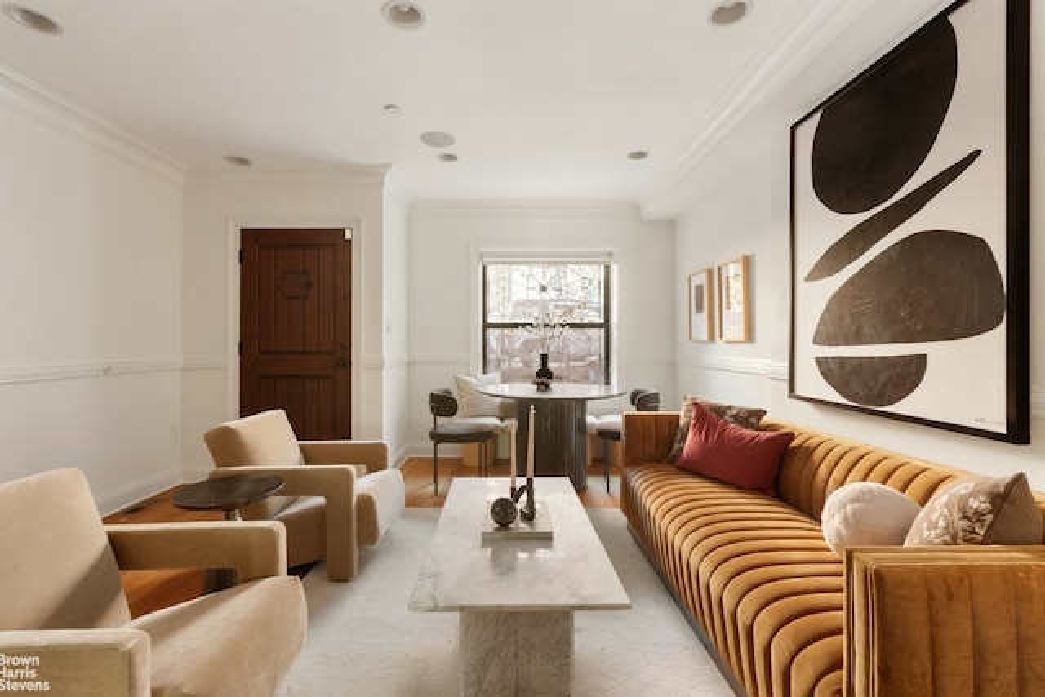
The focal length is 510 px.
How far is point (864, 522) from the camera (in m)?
1.598
